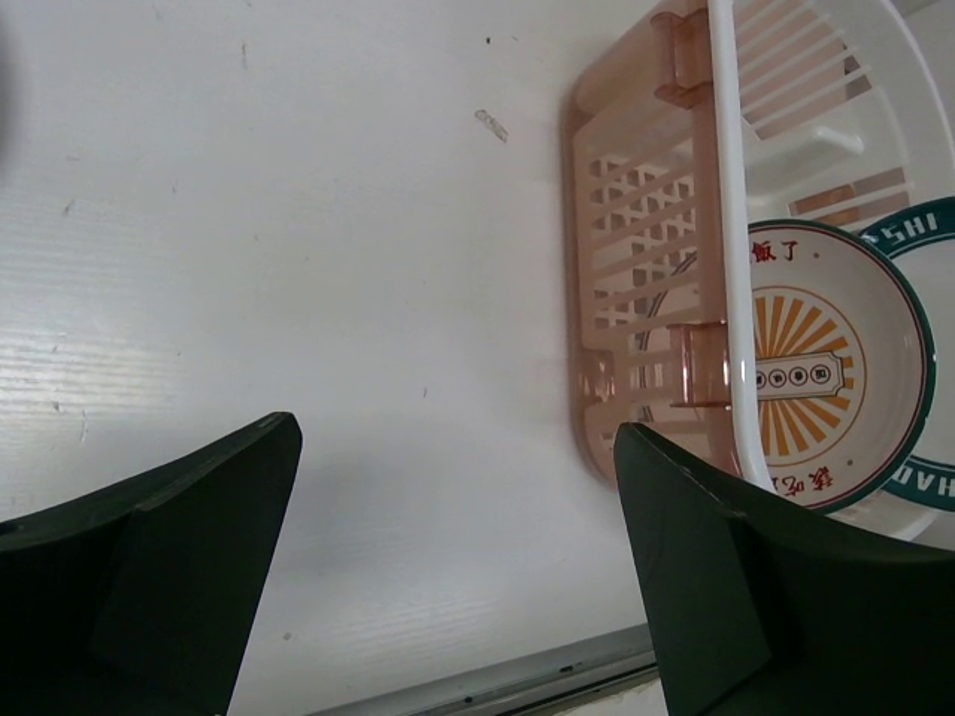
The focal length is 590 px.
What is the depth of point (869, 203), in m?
0.525
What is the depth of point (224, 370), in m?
0.317
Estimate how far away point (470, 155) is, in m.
0.417
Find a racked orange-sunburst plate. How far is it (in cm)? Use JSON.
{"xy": [806, 381], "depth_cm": 38.0}
